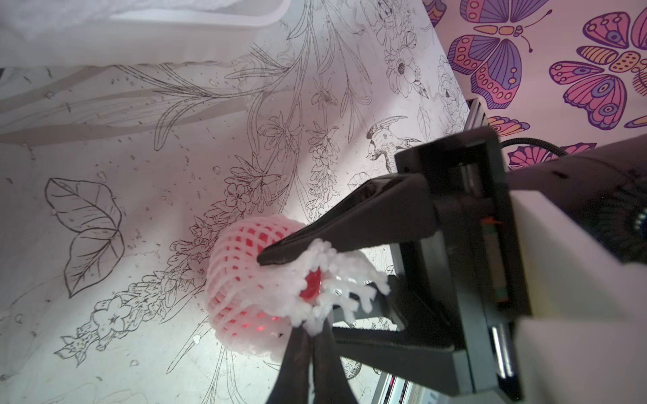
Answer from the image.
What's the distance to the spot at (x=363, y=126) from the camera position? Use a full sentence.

In camera coordinates, the spot at (x=363, y=126) has a depth of 11.6 in.

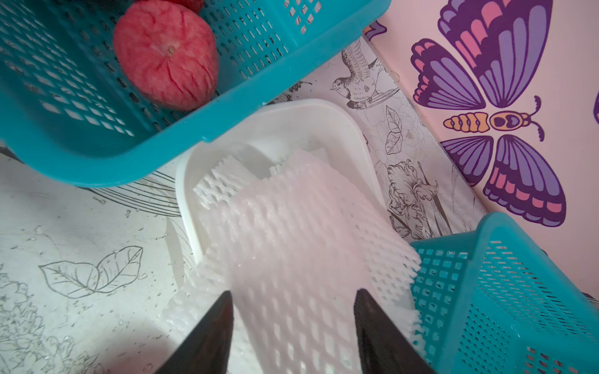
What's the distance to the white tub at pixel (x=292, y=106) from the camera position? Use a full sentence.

In camera coordinates, the white tub at pixel (x=292, y=106) has a depth of 6.9 in.

